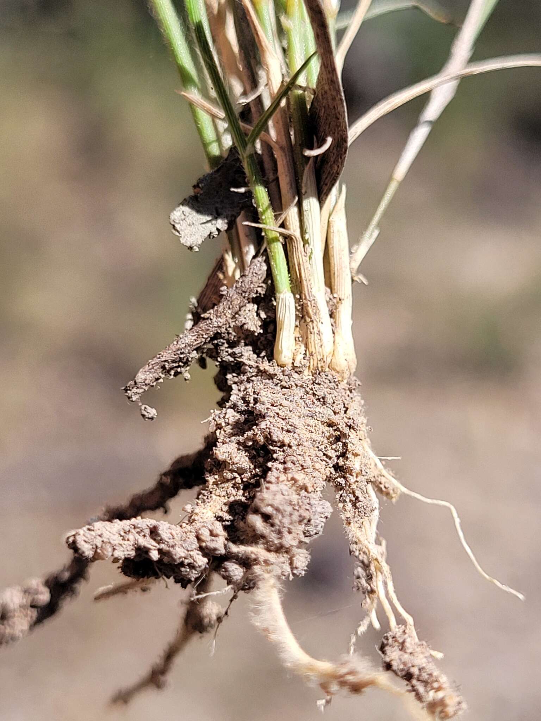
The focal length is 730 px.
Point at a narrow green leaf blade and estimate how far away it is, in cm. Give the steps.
Position in the image: (277, 101)
Endpoints: (247, 144), (313, 52)
Size in the image = √((313 - 247)² + (144 - 52)²) = 113 px
Real size ≈ 1.2 cm
Depth = focal length × real size / size in the image = 730 × 1.2 / 113 = 7.8 cm
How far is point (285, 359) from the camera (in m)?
0.09
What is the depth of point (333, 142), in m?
0.08
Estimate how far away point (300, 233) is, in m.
0.08
